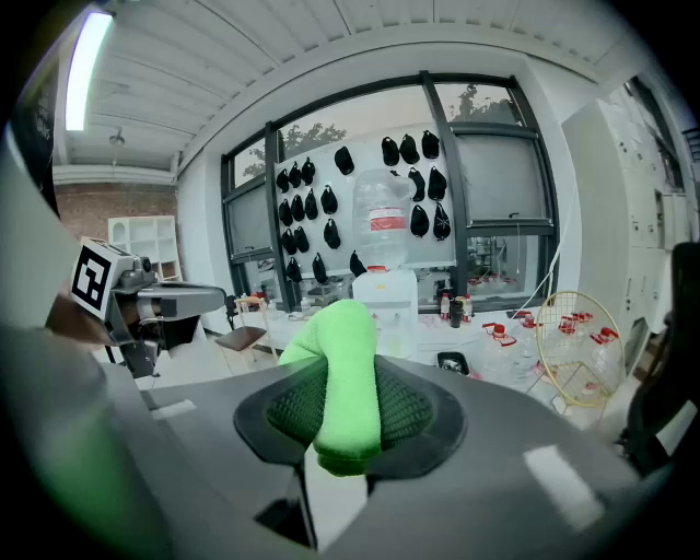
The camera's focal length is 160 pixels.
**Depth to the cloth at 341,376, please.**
Approximately 0.09 m.

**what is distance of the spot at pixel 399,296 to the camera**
Approximately 0.72 m.

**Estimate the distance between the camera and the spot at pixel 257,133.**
Approximately 1.44 m.

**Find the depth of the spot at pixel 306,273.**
Approximately 1.62 m.

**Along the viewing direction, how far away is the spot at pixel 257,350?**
Approximately 1.66 m.

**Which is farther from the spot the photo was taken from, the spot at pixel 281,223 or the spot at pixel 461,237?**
The spot at pixel 281,223.

